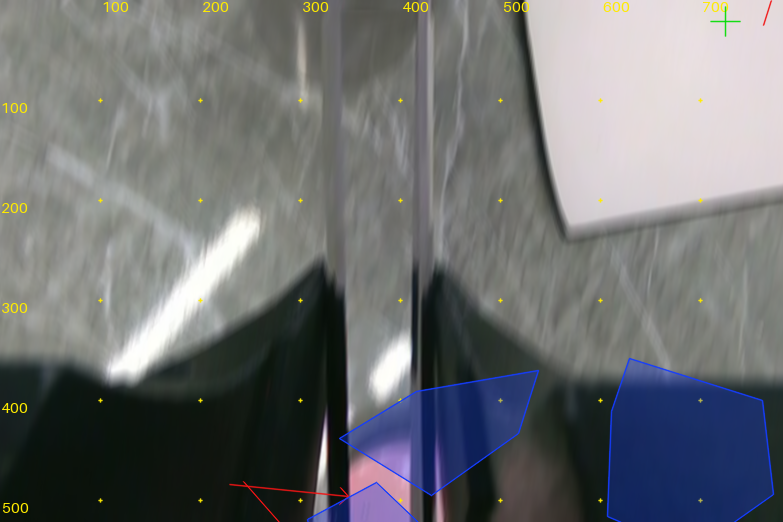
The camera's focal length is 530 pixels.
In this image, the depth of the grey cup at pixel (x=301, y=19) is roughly 21.3 cm.
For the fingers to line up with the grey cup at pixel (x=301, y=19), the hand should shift 3.8 cm to the left.
